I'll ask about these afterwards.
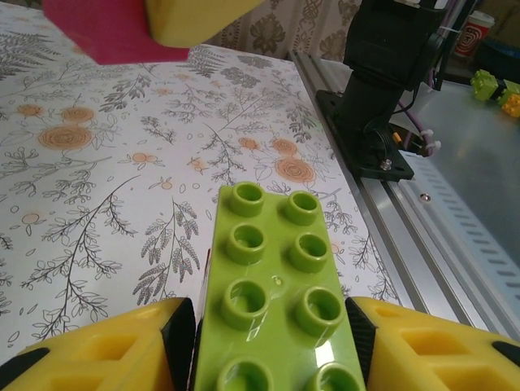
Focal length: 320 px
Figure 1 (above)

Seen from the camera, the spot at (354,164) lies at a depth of 32.2 cm.
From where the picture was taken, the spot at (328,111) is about 41.4 cm away.
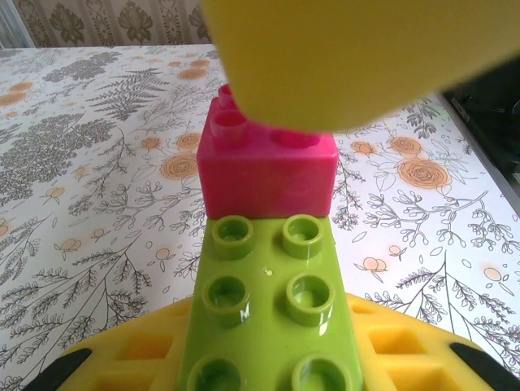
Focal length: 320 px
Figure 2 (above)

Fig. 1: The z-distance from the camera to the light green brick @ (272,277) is 7.4 cm.
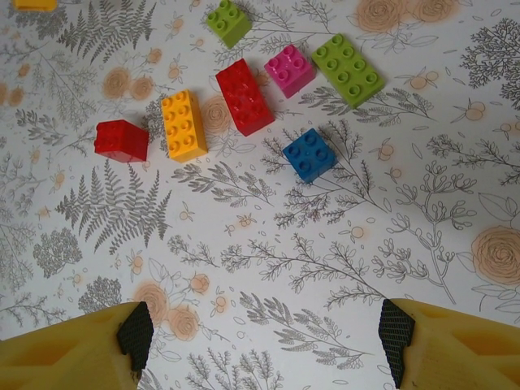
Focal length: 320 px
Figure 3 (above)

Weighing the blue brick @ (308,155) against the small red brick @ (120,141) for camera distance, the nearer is the blue brick.
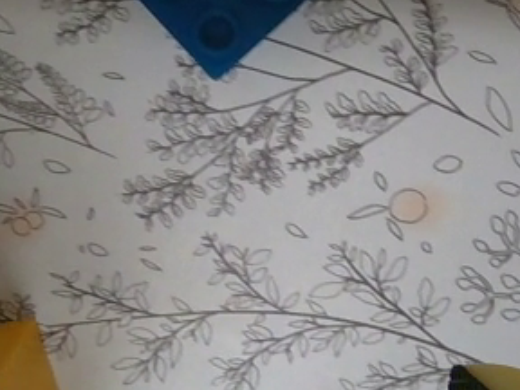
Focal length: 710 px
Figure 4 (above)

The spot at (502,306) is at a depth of 18.4 cm.
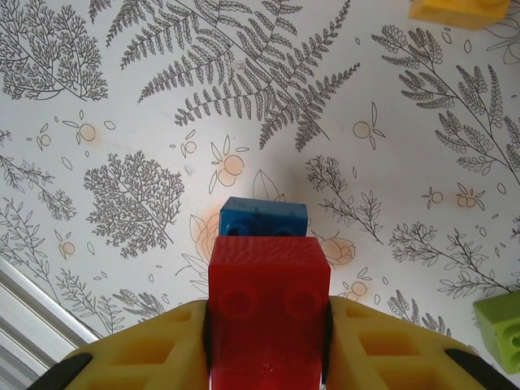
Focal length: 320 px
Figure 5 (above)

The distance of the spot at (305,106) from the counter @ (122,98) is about 9.4 cm.
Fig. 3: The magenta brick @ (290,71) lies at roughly 27.3 cm from the camera.
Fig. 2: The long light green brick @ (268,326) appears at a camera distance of 5.8 cm.
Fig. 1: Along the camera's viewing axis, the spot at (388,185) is 32.1 cm out.
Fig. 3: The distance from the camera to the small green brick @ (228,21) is 30.4 cm.
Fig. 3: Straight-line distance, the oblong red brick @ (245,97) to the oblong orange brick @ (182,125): 6.4 cm.
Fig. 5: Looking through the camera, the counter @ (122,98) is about 16.4 cm away.
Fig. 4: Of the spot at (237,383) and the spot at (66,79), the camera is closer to the spot at (66,79).
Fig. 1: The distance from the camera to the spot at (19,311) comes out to 15.4 cm.
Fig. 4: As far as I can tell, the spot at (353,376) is 19.0 cm from the camera.
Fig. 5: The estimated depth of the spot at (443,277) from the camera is 17.1 cm.
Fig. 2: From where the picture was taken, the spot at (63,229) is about 22.8 cm away.
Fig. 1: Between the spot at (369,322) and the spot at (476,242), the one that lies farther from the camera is the spot at (476,242).
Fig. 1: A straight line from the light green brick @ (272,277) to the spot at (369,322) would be 2.5 cm long.
